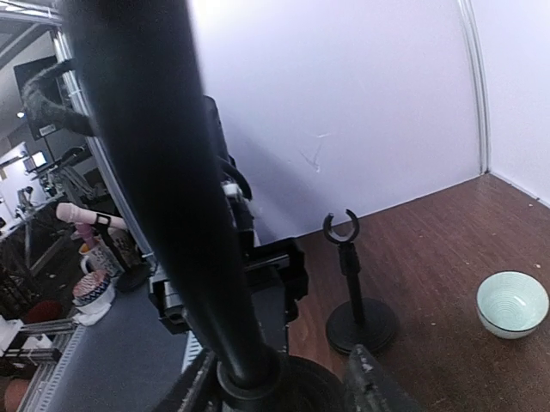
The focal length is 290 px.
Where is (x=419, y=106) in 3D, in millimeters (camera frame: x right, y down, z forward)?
(362, -253, 663)

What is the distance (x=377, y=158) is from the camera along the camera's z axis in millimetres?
711

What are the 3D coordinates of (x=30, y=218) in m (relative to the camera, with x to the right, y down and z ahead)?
(-3.074, 0.176, 2.693)

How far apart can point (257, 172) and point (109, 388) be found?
0.583 m

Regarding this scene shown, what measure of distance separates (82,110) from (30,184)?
11.905 feet

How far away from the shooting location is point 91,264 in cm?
73.8

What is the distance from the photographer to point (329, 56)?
604 millimetres

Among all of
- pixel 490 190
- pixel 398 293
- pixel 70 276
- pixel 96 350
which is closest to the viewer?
pixel 398 293

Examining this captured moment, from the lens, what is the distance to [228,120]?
64.9 cm

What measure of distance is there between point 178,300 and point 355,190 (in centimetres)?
65.0

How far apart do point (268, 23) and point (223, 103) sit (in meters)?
0.212

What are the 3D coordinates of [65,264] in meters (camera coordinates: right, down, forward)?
(-2.728, 0.775, 2.987)

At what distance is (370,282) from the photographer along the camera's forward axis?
502 mm

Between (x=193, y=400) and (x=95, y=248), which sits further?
(x=95, y=248)

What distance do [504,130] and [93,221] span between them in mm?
1104

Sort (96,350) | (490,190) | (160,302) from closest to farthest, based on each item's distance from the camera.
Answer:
(160,302) < (96,350) < (490,190)

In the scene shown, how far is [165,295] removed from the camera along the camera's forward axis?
0.158 m

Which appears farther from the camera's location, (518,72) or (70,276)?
(70,276)

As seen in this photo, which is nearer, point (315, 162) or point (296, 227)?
point (315, 162)

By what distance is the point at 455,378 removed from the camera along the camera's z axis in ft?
0.940

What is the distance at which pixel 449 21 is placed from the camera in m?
0.573

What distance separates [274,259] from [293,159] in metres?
0.539

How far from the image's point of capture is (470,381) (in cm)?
27.1
